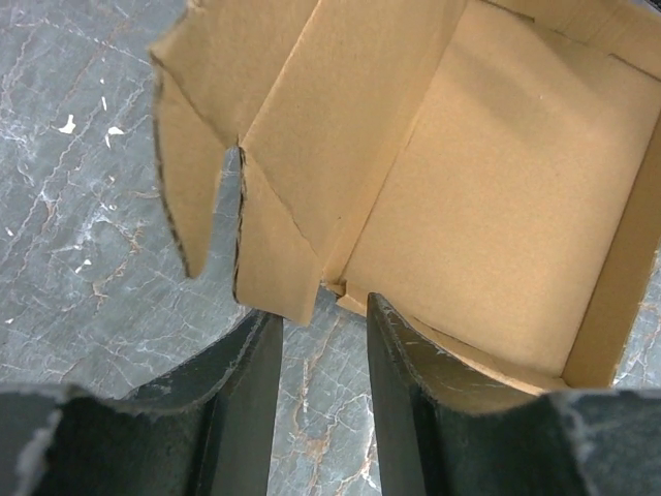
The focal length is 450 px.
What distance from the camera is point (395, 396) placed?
0.08m

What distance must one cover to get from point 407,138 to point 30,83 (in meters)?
0.21

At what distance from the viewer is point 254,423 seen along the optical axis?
8.9cm

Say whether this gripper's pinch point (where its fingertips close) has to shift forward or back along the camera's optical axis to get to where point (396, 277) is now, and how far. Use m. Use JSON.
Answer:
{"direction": "forward", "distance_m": 0.089}

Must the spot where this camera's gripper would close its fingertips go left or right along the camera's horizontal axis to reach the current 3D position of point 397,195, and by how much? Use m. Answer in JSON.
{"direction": "right", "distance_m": 0.039}

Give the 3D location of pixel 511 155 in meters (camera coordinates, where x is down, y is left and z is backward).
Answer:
(-0.052, -0.102, -0.251)

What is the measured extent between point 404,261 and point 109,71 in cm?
19.3

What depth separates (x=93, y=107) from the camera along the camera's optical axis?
0.24 meters

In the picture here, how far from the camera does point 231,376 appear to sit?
0.268 ft

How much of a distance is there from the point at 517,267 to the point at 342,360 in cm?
10.8

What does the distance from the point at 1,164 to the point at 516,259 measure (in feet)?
0.92

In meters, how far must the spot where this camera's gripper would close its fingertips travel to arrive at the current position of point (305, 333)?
0.09

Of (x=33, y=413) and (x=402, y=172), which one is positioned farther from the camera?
(x=402, y=172)

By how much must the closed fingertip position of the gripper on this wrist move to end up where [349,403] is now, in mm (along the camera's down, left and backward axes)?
(61, -12, -80)

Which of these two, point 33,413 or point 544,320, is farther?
point 544,320

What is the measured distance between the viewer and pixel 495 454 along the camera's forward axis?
1.69 inches

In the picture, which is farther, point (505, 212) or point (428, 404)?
point (505, 212)

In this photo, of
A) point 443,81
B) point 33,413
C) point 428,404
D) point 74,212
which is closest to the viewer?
point 33,413

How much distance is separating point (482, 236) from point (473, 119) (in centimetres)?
6.8

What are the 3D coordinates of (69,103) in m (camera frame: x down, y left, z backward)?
(-0.079, 0.142, -0.241)

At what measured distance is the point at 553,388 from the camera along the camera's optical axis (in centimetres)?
22.5

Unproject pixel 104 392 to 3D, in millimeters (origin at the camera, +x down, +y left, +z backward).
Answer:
(72, 113, -222)

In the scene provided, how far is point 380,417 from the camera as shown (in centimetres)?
10.5

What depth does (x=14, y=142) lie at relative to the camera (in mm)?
236

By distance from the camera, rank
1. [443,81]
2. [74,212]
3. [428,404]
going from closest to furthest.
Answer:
[428,404], [74,212], [443,81]

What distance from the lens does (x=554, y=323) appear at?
24.1 centimetres

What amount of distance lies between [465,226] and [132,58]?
20.7 centimetres
